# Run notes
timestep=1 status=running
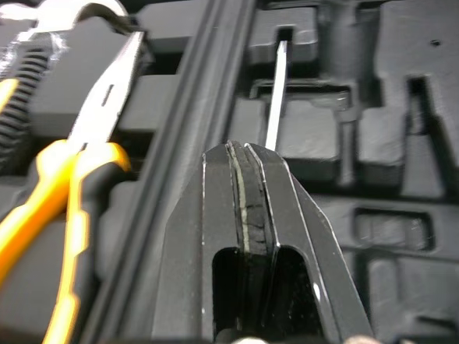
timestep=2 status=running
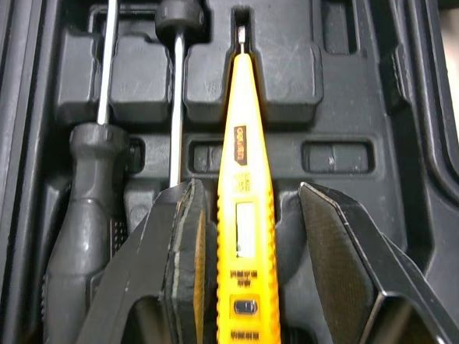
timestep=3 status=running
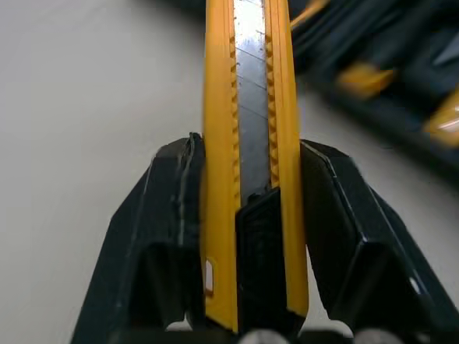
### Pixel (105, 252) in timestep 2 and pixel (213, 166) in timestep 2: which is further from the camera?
pixel (213, 166) in timestep 2

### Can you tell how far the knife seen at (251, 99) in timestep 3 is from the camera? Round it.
roughly 10cm

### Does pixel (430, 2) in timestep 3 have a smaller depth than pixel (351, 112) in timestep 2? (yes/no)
no

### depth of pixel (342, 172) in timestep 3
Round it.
roughly 7cm

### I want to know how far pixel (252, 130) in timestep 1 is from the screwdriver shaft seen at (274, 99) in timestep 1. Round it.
roughly 2cm

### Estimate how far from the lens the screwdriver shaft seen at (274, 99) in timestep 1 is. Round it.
roughly 13cm

